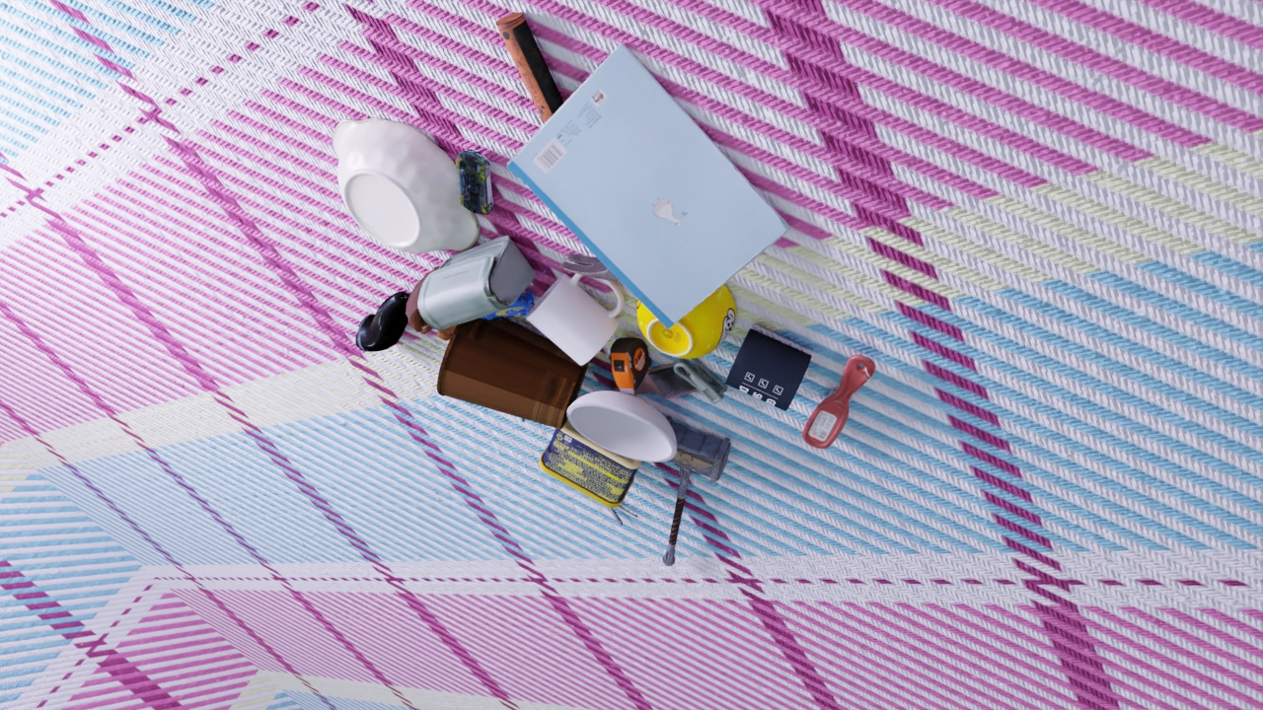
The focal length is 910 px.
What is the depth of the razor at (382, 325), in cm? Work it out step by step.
Edges: (355, 342), (409, 295)
Real size across the view ≈ 10.3 cm
Size in pixels = sqrt((409 - 355)^2 + (342 - 295)^2) = 72 px
Depth = focal length * real size / size in pixels = 910 * 10.3 / 72 = 130.2 cm
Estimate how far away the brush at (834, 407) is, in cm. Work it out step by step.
Edges: (867, 356), (811, 446)
Real size across the view ≈ 12.4 cm
Size in pixels = sqrt((867 - 811)^2 + (446 - 356)^2) = 106 px
Depth = focal length * real size / size in pixels = 910 * 12.4 / 106 = 106.5 cm
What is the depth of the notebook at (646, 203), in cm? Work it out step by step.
Edges: (563, 103), (732, 275)
Real size across the view ≈ 25.4 cm
Size in pixels = sqrt((732 - 563)^2 + (275 - 103)^2) = 241 px
Depth = focal length * real size / size in pixels = 910 * 25.4 / 241 = 95.9 cm
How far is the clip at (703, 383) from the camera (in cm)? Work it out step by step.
Edges: (678, 360), (723, 397)
Real size across the view ≈ 7.3 cm
Size in pixels = sqrt((723 - 678)^2 + (397 - 360)^2) = 58 px
Depth = focal length * real size / size in pixels = 910 * 7.3 / 58 = 114.5 cm
